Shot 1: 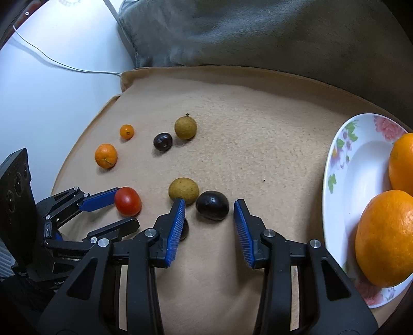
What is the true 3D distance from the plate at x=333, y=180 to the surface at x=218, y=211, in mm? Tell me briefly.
Looks like 91 millimetres.
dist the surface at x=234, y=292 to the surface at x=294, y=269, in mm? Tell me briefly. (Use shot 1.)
It's about 50 millimetres.
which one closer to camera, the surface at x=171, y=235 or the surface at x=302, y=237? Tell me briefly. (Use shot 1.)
The surface at x=171, y=235 is in front.
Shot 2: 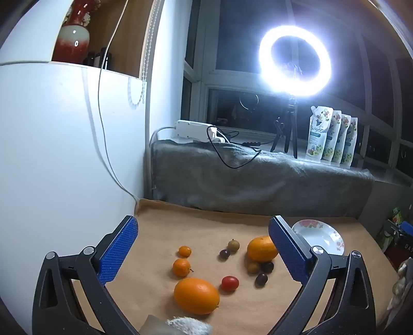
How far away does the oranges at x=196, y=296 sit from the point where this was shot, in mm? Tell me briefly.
Its depth is about 178 millimetres.
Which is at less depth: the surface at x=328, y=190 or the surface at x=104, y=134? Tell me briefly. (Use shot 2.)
I'd say the surface at x=104, y=134.
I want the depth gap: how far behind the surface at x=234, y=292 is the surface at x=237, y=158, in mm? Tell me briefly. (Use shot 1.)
About 59 millimetres further away.
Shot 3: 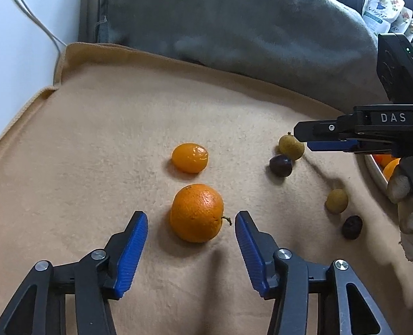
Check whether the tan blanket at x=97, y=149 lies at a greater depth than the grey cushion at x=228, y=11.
No
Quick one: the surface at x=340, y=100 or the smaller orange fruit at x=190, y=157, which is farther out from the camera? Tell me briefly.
That's the surface at x=340, y=100.
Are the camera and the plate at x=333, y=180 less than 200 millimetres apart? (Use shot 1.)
Yes
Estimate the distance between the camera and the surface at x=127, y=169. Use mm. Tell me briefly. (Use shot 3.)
It's 145 millimetres away.
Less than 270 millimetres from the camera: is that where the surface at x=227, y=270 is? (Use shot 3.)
Yes
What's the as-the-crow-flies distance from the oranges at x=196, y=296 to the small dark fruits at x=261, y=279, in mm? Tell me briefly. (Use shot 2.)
The distance is about 141 millimetres.
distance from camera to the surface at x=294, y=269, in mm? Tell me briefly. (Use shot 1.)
It's about 88 millimetres away.
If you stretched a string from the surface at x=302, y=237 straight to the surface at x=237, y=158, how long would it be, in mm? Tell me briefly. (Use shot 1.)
Straight line: 93 millimetres.
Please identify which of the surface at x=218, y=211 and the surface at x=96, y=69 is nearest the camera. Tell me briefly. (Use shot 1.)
Pretty sure it's the surface at x=218, y=211.
